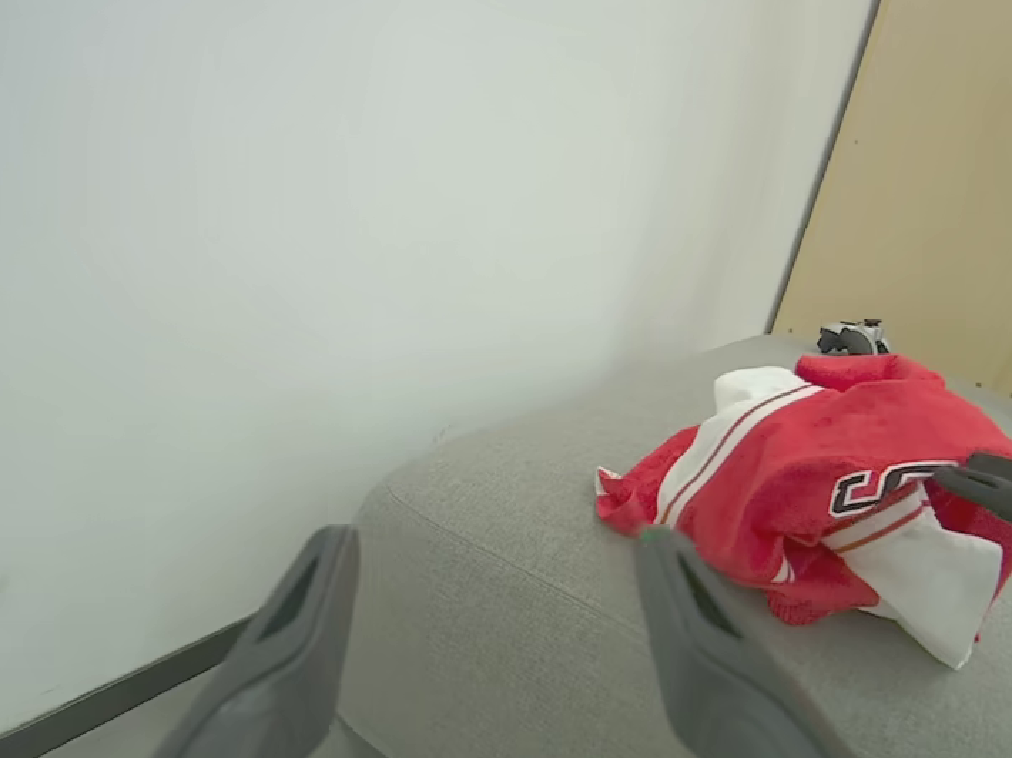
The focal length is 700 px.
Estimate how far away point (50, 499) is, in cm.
60.4
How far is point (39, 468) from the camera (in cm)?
58.6
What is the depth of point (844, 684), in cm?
42.3
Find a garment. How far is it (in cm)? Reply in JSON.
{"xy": [786, 483], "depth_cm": 40.1}
